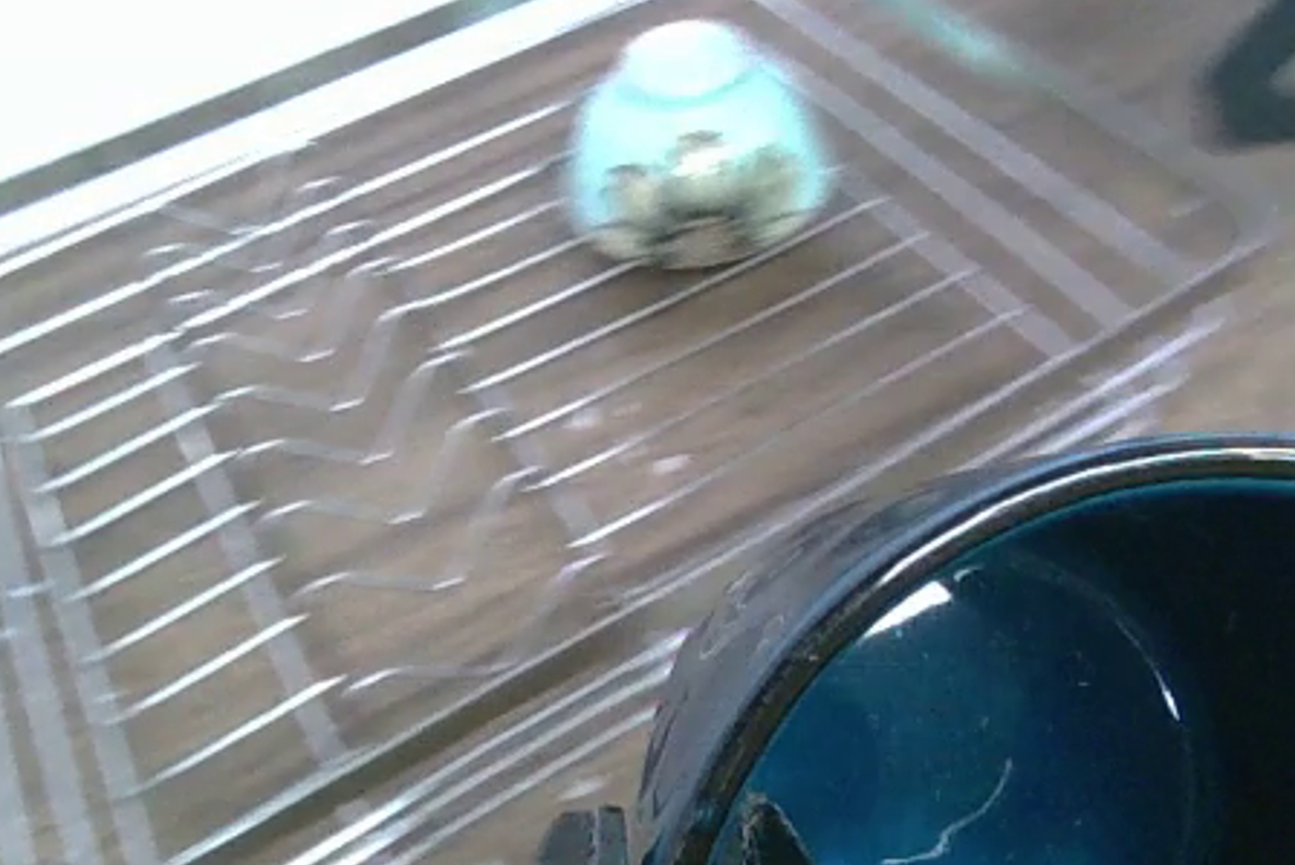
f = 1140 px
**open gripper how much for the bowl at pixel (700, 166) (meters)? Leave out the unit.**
0.110

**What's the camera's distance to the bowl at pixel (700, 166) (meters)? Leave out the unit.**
0.461

